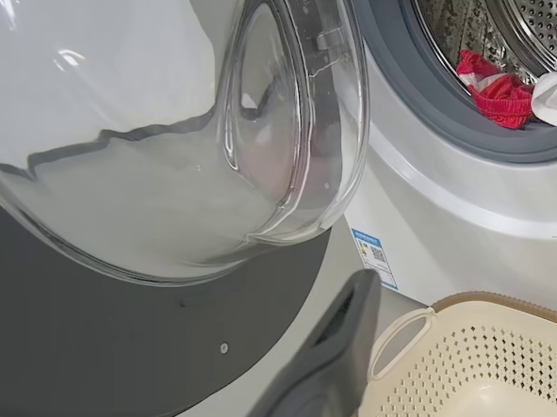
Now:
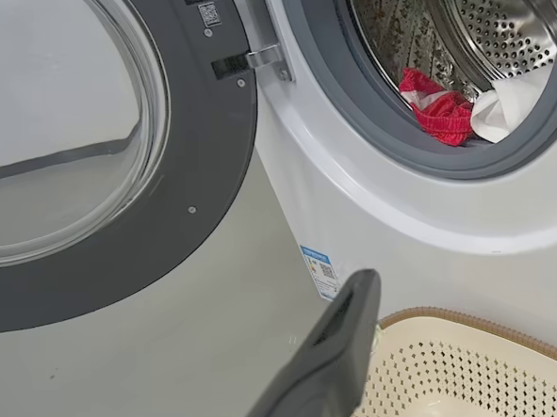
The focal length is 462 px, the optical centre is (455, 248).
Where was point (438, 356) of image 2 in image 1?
[490, 341]
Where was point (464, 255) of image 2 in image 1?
[521, 240]
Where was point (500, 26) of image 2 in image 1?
[555, 7]
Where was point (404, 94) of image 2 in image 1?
[462, 76]
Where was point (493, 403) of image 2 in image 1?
[545, 389]
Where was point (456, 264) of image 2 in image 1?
[512, 249]
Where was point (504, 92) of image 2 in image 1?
out of view
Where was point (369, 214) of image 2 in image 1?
[425, 197]
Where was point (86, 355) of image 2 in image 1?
hidden
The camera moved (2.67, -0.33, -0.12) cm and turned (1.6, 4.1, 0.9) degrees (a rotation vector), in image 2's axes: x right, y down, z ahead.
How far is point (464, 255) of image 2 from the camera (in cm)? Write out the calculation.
Match in image 1: (521, 240)
Lens distortion: small
Corrected for the turn = (521, 240) rotated by (-1.6, -4.1, -0.9) degrees = (488, 252)
Disparity in x = 488 - 464 = 24 px
Pixels from centre = 488 - 455 = 33 px
Depth = (focal length × move right - pixels from centre × move ahead) / disparity = (462 × 2.67 - 33 × (-0.12)) / 24 = (1233.54 - (-3.96)) / 24 = 1237.5 / 24 = 51.6 cm
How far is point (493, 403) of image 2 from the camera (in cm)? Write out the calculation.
Match in image 1: (545, 389)
Lens distortion: small
Corrected for the turn = (545, 389) rotated by (-1.6, -4.1, -0.9) degrees = (514, 400)
Disparity in x = 514 - 493 = 21 px
Pixels from centre = 514 - 455 = 59 px
Depth = (focal length × move right - pixels from centre × move ahead) / disparity = (462 × 2.67 - 59 × (-0.12)) / 21 = (1233.54 - (-7.08)) / 21 = 1240.62 / 21 = 59.1 cm
